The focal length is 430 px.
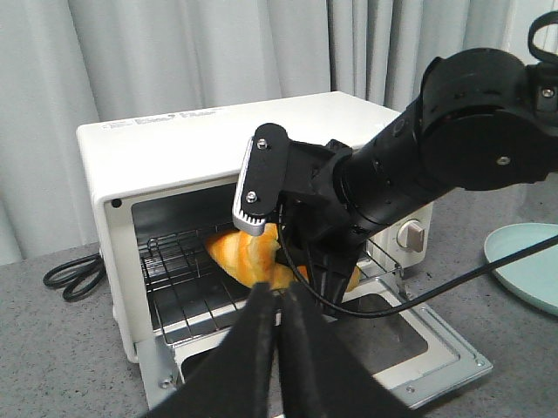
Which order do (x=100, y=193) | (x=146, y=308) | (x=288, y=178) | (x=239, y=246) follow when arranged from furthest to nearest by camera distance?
(x=239, y=246), (x=146, y=308), (x=100, y=193), (x=288, y=178)

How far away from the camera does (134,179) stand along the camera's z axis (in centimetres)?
34.5

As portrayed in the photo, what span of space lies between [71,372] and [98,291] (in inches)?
4.89

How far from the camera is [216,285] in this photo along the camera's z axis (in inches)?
19.19

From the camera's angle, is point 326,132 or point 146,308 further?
point 326,132

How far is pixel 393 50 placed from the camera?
2.594 ft

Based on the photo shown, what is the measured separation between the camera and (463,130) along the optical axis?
20.0 cm

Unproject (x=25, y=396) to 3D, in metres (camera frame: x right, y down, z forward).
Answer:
(-0.236, 0.191, 0.402)

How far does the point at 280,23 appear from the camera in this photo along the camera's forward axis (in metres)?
0.664

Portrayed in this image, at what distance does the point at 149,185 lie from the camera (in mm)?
337

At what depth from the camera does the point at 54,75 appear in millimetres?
533

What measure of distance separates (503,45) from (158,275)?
0.823 m

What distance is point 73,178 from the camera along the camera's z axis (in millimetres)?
587

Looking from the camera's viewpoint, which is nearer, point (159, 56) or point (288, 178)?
point (288, 178)

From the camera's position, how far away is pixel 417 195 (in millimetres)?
248

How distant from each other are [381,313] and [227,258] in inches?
6.64

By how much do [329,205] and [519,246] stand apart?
0.426 meters

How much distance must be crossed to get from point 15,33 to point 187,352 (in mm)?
420

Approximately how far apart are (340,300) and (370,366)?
12.7cm

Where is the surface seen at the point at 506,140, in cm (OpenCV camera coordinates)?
(10.3, -2.3, 19.7)

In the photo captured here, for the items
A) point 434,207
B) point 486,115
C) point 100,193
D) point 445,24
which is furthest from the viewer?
point 445,24

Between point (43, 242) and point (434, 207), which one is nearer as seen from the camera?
point (43, 242)

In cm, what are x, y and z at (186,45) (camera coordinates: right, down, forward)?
(-13.4, -20.9, 61.8)
